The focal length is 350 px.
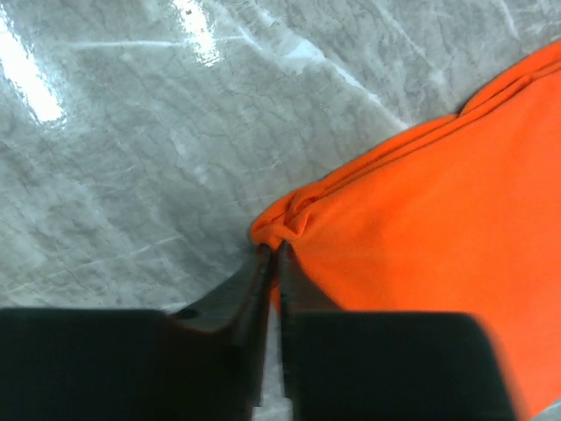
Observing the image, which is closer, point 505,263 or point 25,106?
point 25,106

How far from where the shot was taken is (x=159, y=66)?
0.395ft

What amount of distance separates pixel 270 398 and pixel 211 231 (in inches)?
3.89

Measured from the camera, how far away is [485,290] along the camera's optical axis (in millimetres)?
177

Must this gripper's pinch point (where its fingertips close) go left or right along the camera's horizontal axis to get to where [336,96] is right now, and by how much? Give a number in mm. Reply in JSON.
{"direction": "right", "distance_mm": 26}

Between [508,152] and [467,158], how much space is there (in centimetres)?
2.3

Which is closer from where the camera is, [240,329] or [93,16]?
[240,329]

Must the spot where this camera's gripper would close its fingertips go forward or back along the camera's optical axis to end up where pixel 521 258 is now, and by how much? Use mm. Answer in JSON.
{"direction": "forward", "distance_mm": 29}

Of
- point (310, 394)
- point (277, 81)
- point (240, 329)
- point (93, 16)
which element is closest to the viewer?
point (310, 394)

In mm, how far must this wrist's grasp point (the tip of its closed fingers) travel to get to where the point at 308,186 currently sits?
32

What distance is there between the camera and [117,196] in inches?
5.07

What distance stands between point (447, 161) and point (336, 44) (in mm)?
71

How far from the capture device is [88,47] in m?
0.113

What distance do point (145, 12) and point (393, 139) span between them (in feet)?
0.359

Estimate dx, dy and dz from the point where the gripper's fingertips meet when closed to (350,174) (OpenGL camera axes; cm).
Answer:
(3.3, 3.3, -0.3)

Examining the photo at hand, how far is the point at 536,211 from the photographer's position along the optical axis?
173 millimetres

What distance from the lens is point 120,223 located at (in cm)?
13.2

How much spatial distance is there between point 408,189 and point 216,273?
92 mm

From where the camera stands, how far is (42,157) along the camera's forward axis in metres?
0.118

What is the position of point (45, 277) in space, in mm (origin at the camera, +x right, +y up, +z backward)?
(-92, -26, -129)

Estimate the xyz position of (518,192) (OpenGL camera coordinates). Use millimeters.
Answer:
(113, 8, -167)

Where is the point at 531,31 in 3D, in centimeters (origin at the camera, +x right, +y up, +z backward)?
(11.8, 8.6, -16.5)

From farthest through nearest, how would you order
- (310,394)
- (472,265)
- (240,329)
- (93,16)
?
(472,265), (93,16), (240,329), (310,394)

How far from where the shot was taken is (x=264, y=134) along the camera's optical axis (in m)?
0.139

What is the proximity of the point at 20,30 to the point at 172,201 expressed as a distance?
0.071 m

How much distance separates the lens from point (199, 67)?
0.409ft
